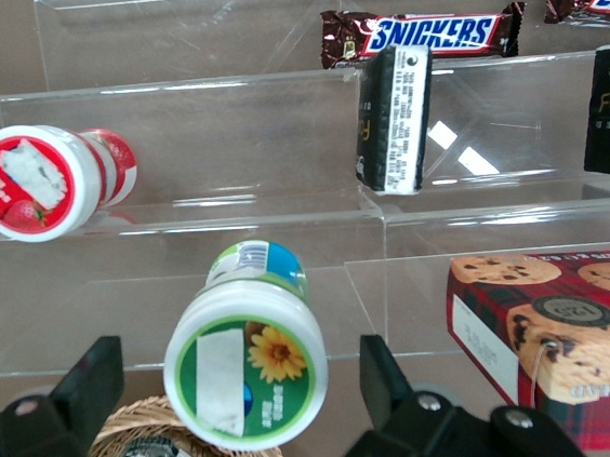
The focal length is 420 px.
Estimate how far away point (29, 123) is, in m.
0.268
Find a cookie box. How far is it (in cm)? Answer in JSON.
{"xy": [536, 338], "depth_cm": 14.0}
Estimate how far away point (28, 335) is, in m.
0.227
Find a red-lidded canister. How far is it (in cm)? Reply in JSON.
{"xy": [47, 182], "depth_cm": 18.8}
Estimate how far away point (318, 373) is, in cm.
13.4
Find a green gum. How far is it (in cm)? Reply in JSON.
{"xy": [247, 357], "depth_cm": 13.3}
